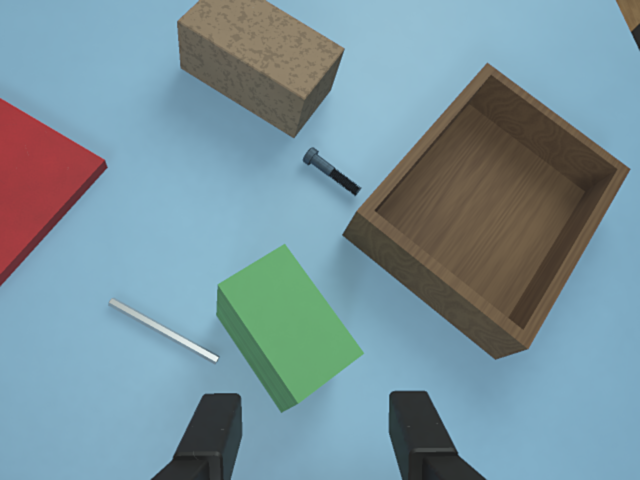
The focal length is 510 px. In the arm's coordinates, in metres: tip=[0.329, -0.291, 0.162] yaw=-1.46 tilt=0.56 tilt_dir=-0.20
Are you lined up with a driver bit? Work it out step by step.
Driver bit: pixel (163, 330)
Spot straight below the gripper: (257, 434)
Gap right in the image ≈ -0.056 m
Gap up in the image ≈ 0.056 m
Image right, in the arm's axes = (cos(yaw), sin(yaw)) = (cos(-1.46), sin(-1.46)) = (0.111, -0.994)
Image up, in the arm's axes = (-sin(yaw), cos(yaw)) = (0.994, 0.111)
Move = gap right * image right + gap up * image up = -0.056 * (0.111, -0.994) + 0.056 * (0.994, 0.111) = (0.049, 0.062) m
Target = tip + move = (0.329, -0.291) + (0.049, 0.062) = (0.378, -0.229) m
Distance to move = sqrt(0.049^2 + 0.062^2) = 0.079 m
Lined up (within 0.02 m)? 0.079 >= 0.02, so no
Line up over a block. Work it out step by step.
Block: pixel (284, 327)
Spot straight below the gripper: (257, 434)
Gap right in the image ≈ 0.006 m
Gap up in the image ≈ 0.047 m
Image right, in the arm's axes = (cos(yaw), sin(yaw)) = (cos(-1.46), sin(-1.46)) = (0.111, -0.994)
Image up, in the arm's axes = (-sin(yaw), cos(yaw)) = (0.994, 0.111)
Move = gap right * image right + gap up * image up = 0.006 * (0.111, -0.994) + 0.047 * (0.994, 0.111) = (0.047, -0.001) m
Target = tip + move = (0.329, -0.291) + (0.047, -0.001) = (0.376, -0.292) m
Distance to move = sqrt(0.047^2 + (-0.001)^2) = 0.047 m
Lined up to begin with (within 0.02 m)? 0.047 >= 0.02, so no
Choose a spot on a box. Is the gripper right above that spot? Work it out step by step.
Box: pixel (259, 59)
Spot straight below the gripper: (257, 434)
Gap right in the image ≈ -0.010 m
Gap up in the image ≈ 0.223 m
Image right, in the arm's axes = (cos(yaw), sin(yaw)) = (cos(-1.46), sin(-1.46)) = (0.111, -0.994)
Image up, in the arm's axes = (-sin(yaw), cos(yaw)) = (0.994, 0.111)
Move = gap right * image right + gap up * image up = -0.010 * (0.111, -0.994) + 0.223 * (0.994, 0.111) = (0.221, 0.035) m
Target = tip + move = (0.329, -0.291) + (0.221, 0.035) = (0.550, -0.256) m
Distance to move = sqrt(0.221^2 + 0.035^2) = 0.224 m
Lined up (within 0.02 m)? 0.224 >= 0.02, so no
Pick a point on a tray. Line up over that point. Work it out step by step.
Tray: pixel (490, 212)
Spot straight below the gripper: (257, 434)
Gap right in the image ≈ 0.162 m
Gap up in the image ≈ 0.148 m
Image right, in the arm's axes = (cos(yaw), sin(yaw)) = (cos(-1.46), sin(-1.46)) = (0.111, -0.994)
Image up, in the arm's axes = (-sin(yaw), cos(yaw)) = (0.994, 0.111)
Move = gap right * image right + gap up * image up = 0.162 * (0.111, -0.994) + 0.148 * (0.994, 0.111) = (0.165, -0.145) m
Target = tip + move = (0.329, -0.291) + (0.165, -0.145) = (0.494, -0.436) m
Distance to move = sqrt(0.165^2 + (-0.145)^2) = 0.220 m
Lined up to begin with (within 0.02 m)? 0.220 >= 0.02, so no
